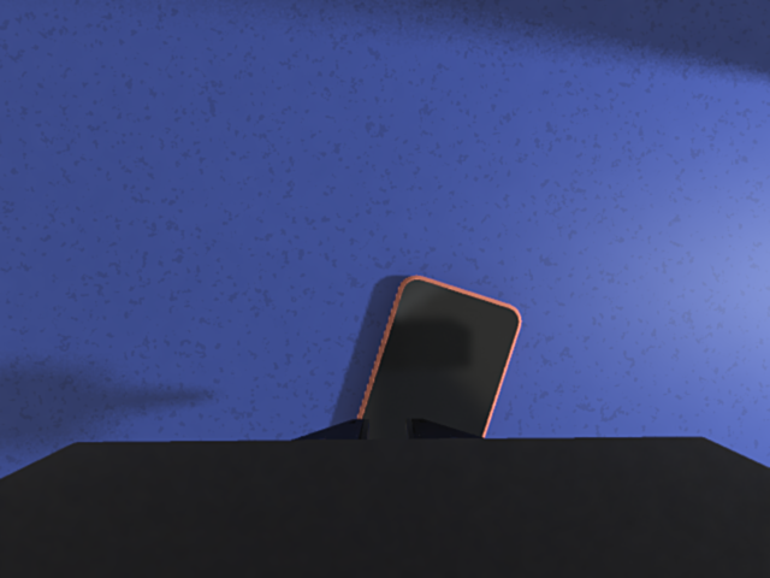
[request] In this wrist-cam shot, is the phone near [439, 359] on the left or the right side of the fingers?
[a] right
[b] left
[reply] a
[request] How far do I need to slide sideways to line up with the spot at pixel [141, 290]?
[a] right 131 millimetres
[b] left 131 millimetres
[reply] b
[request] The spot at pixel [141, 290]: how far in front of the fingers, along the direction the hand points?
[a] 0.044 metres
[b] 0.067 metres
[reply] a
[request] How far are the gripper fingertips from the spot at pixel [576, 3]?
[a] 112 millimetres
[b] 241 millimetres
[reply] b
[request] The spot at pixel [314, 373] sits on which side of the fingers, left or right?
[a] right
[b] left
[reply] b
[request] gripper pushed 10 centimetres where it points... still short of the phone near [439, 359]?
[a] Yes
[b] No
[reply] b
